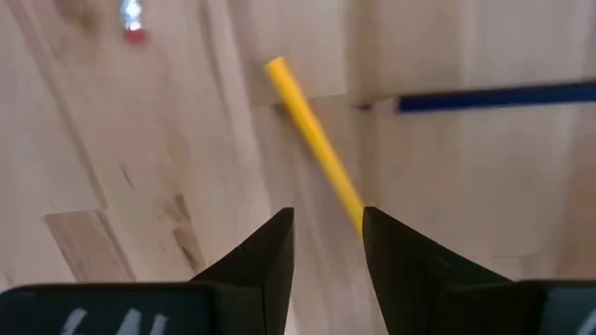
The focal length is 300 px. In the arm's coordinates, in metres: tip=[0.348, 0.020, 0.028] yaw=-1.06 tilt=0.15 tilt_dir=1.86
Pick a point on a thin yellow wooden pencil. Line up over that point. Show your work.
Thin yellow wooden pencil: at (284, 82)
Where the gripper would land: (337, 186)
Offset right in the picture ≈ -0.023 m
Offset up in the picture ≈ 0.046 m
Picture right, in the arm's axes = (cos(yaw), sin(yaw)) = (cos(-1.06), sin(-1.06)) = (0.489, -0.872)
Picture up, in the arm's axes = (-sin(yaw), cos(yaw)) = (0.872, 0.489)
Move = offset right × picture right + offset up × picture up = -0.023 × (0.489, -0.872) + 0.046 × (0.872, 0.489) = (0.029, 0.043) m
Target = tip + move = (0.348, 0.020) + (0.029, 0.043) = (0.377, 0.063) m
Distance to move = √(0.029² + 0.043²) = 0.052 m
Lined up before moving (within 0.02 m)? 0.052 ≥ 0.02, so no
